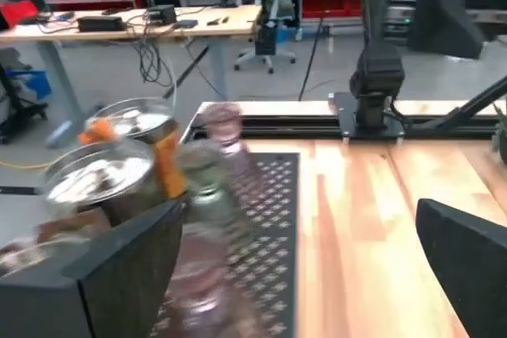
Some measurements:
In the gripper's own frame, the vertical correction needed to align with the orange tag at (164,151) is 4 centimeters down.
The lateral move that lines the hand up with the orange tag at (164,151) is 11 centimeters to the left.
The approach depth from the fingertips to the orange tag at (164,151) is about 18 centimeters.
